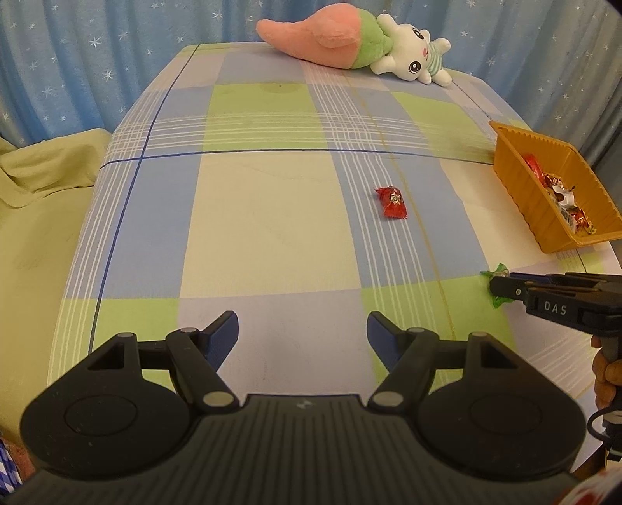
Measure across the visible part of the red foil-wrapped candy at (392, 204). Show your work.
Real size ≈ 3.4 cm
Edges: (386, 186), (397, 218)
Apparent size = √((397 − 386)² + (218 − 186)²) = 34 px
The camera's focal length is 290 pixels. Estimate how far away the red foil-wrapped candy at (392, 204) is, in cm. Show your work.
Depth = focal length × real size / apparent size = 290 × 3.4 / 34 = 29.0 cm
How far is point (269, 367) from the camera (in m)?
0.19
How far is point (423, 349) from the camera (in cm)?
8.3
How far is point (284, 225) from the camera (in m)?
0.26
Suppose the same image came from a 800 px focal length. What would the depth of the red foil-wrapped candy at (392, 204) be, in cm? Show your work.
Depth = focal length × real size / apparent size = 800 × 3.4 / 34 = 80.0 cm
